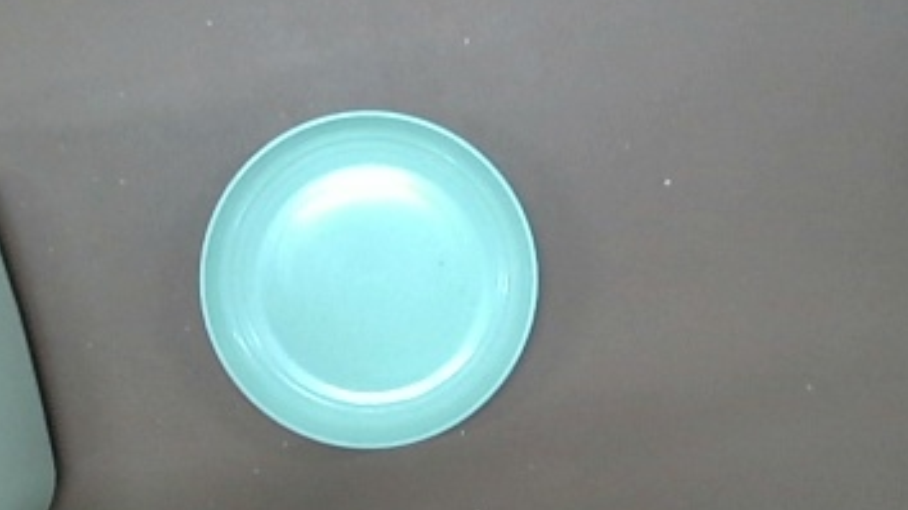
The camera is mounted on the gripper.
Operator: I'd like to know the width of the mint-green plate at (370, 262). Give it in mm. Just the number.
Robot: 198
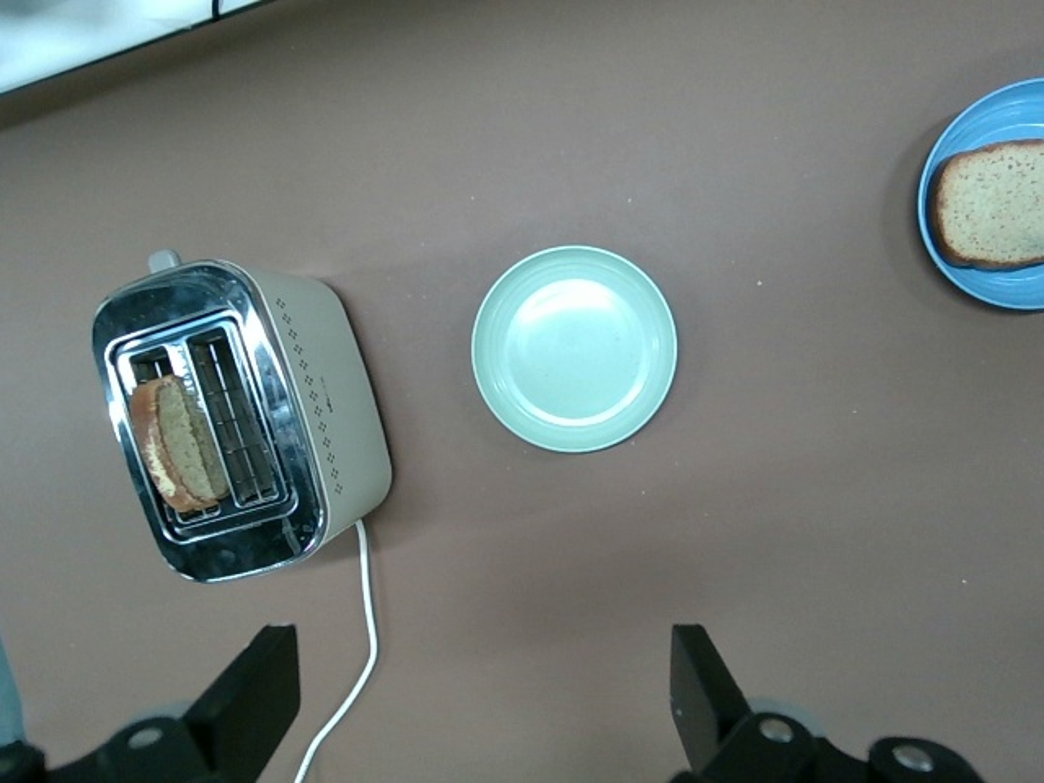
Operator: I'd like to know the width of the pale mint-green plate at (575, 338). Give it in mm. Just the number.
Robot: 197
